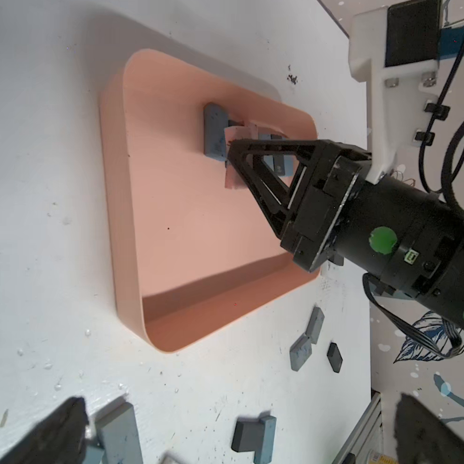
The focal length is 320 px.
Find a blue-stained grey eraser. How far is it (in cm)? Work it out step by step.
Location: (116, 426)
Opposite edges: (103, 448), (139, 442)
Apparent size = √((139 − 103)² + (448 − 442)²) = 36 px
Physical size ≈ 2.5 cm
Distance = focal length × physical size ÷ apparent size = 320 × 2.5 ÷ 36 = 22.2 cm
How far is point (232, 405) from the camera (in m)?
0.33
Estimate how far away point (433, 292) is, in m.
0.17
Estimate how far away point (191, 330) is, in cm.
24.4
